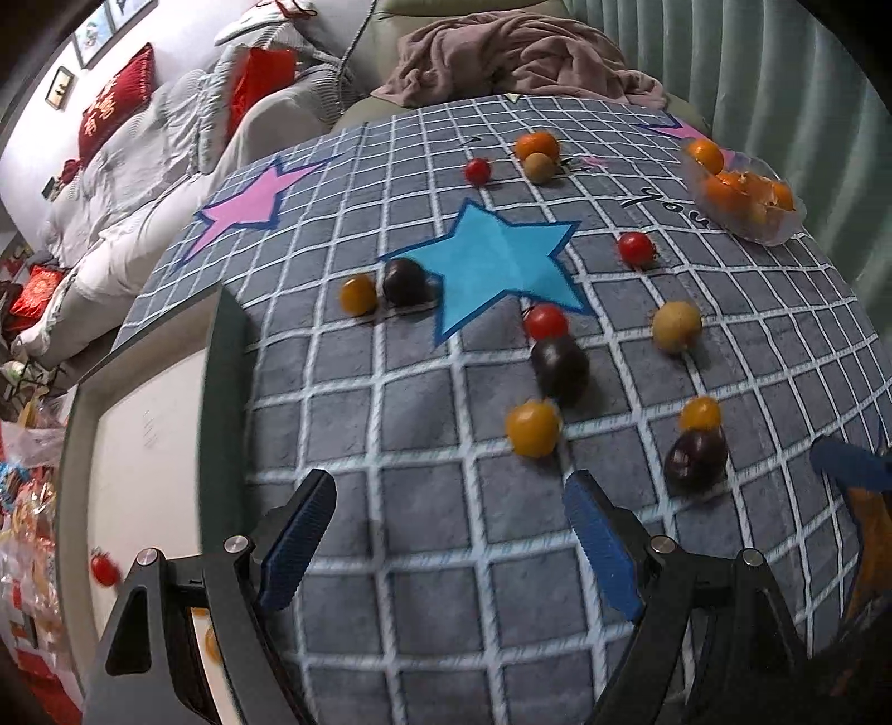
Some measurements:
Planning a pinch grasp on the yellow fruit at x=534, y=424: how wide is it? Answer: I'd estimate 2.0 centimetres.
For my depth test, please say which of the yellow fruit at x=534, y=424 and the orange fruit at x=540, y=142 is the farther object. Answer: Farther: the orange fruit
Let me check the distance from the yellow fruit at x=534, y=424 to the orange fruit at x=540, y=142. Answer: It comes to 24.1 centimetres.
